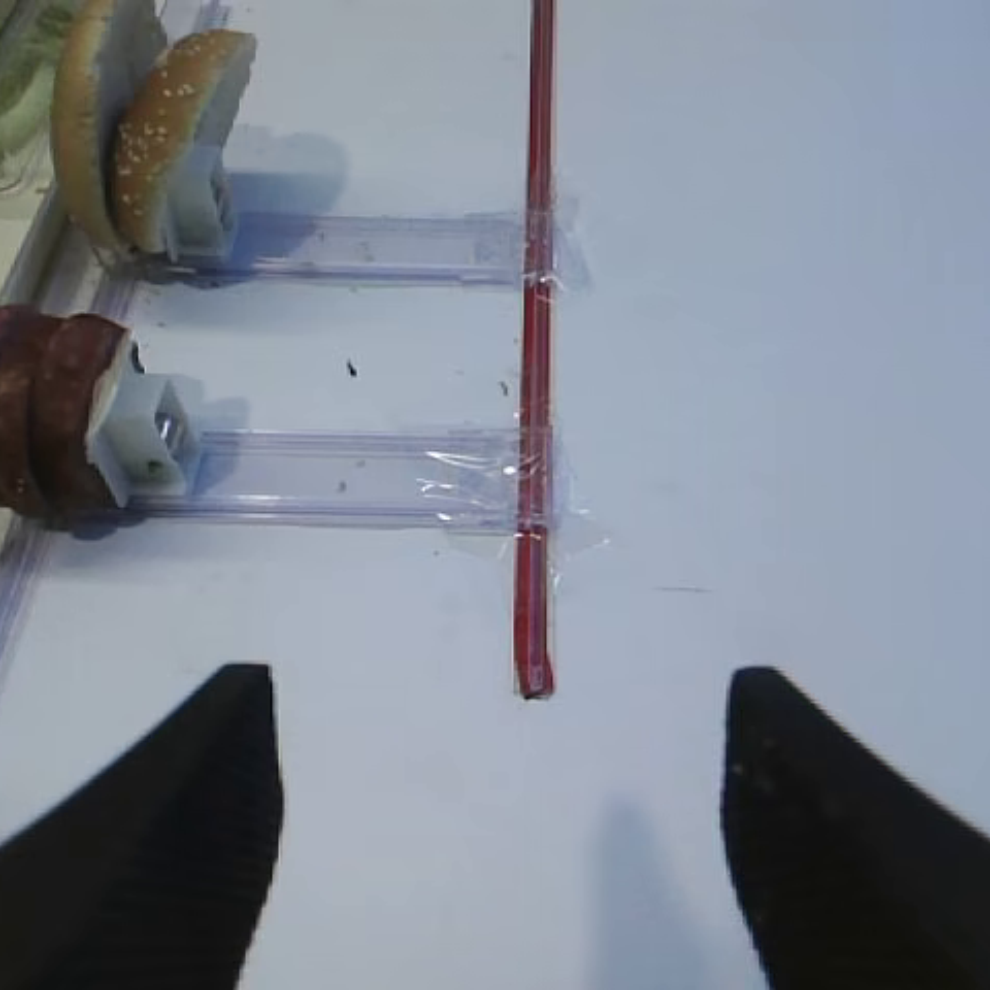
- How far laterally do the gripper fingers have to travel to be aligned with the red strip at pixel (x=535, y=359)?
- right 1.4 cm
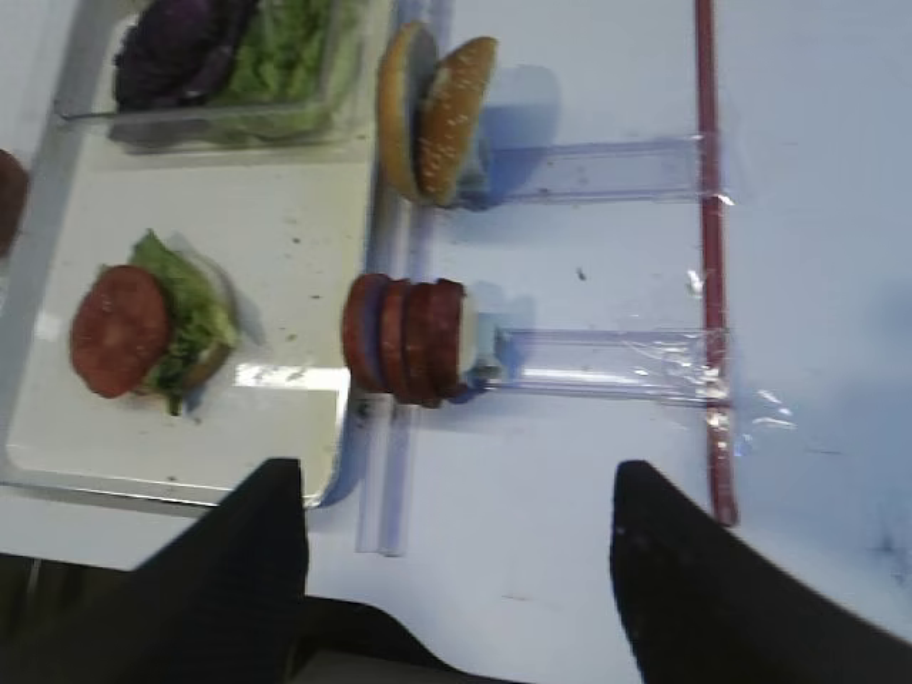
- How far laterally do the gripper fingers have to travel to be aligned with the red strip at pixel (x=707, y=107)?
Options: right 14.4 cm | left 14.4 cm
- right 14.4 cm
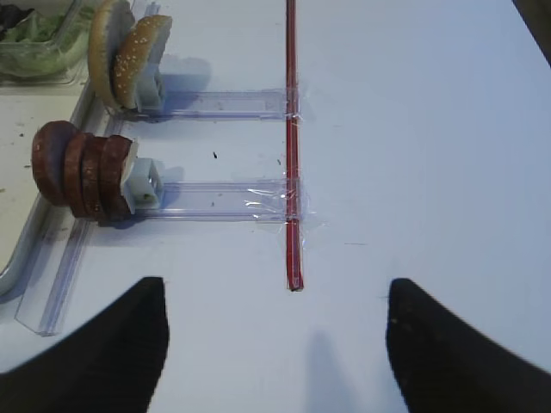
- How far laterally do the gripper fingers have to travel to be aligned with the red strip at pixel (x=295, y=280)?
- right 1.4 cm
